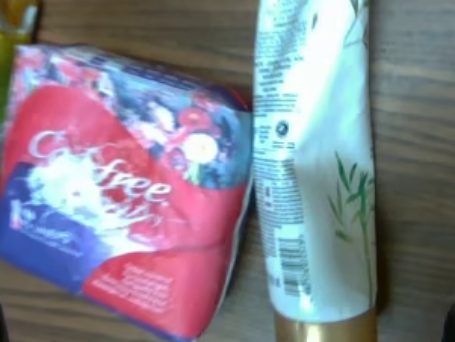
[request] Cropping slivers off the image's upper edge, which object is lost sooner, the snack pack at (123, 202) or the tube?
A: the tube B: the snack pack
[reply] A
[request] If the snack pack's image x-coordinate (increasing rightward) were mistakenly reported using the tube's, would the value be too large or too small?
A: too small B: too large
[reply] B
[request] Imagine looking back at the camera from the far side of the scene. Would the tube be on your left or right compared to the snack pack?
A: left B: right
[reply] A
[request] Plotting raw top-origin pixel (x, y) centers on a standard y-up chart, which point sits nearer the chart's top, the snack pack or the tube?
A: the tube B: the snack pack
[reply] B
